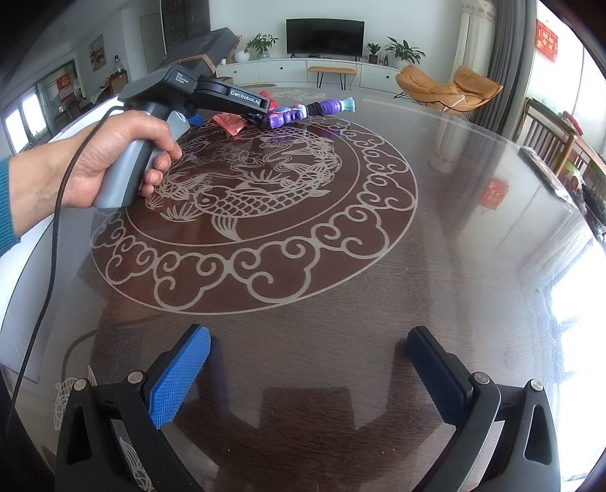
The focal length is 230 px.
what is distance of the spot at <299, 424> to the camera Around 8.2 cm
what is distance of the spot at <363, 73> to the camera Around 186.0 cm
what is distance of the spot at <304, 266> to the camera Around 13.0 cm
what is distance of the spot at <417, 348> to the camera Around 9.1 cm
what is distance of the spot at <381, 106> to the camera Around 32.6 cm
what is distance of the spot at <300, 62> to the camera Around 189.1 cm
